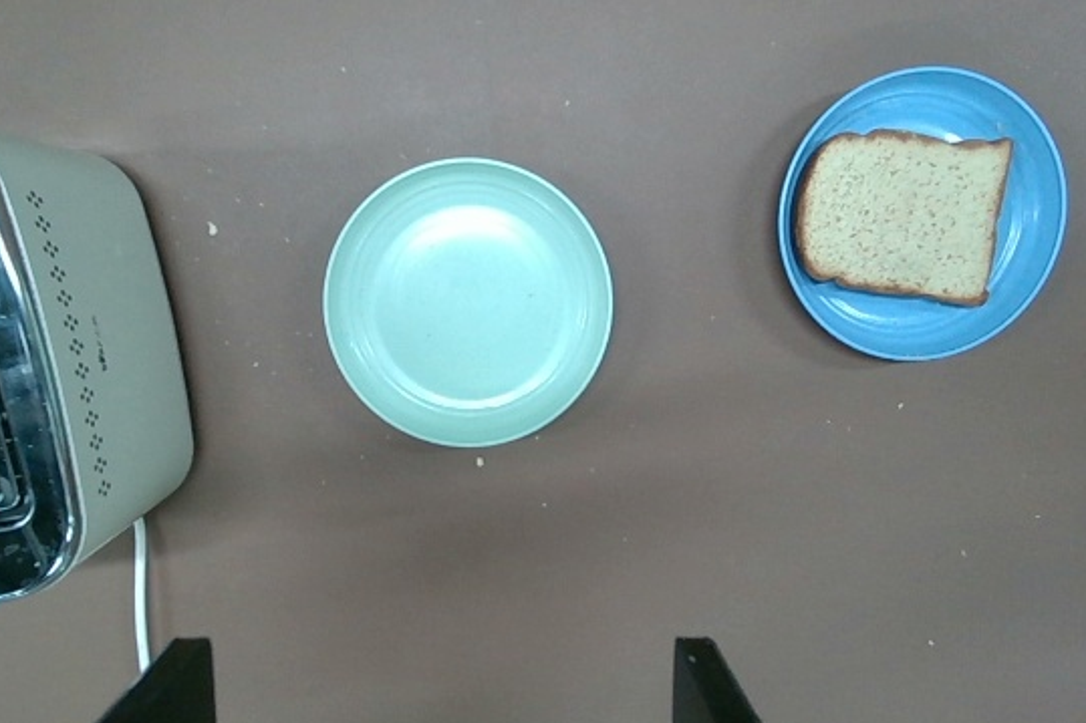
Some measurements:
Query: Estimate depth: the blue plate located at x=935, y=99.
Result: 53.7 cm
Query: Before the grasp: does the blue plate located at x=935, y=99 fit within a 30 cm grip aperture? Reply YES or NO.
Result: YES
Query: Looking at the bread located at x=899, y=208, how wide is it?
Result: 13.8 cm
